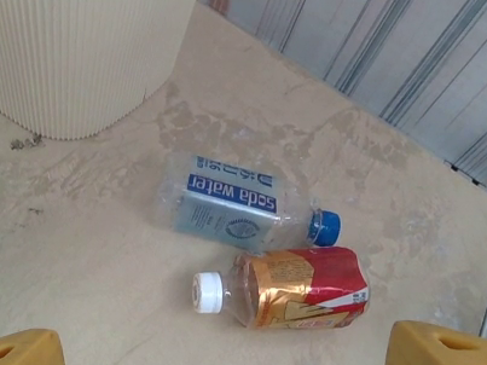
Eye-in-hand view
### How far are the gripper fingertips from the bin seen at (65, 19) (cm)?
Around 27.9 centimetres.

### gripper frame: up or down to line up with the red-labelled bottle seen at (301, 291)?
Down.

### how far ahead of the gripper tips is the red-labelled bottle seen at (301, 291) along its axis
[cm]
Around 20.4 centimetres.

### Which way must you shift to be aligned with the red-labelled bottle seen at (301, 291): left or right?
Right.

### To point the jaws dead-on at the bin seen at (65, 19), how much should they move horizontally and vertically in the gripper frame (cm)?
Left by 10.4 centimetres, up by 2.6 centimetres.

